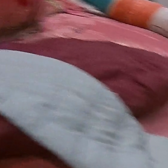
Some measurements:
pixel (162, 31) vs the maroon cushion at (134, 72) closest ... the maroon cushion at (134, 72)
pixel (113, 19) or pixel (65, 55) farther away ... pixel (113, 19)
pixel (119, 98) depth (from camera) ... 32.1 cm
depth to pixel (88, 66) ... 35.7 cm
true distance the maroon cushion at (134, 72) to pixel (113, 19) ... 80.9 cm
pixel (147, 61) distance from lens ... 40.6 cm
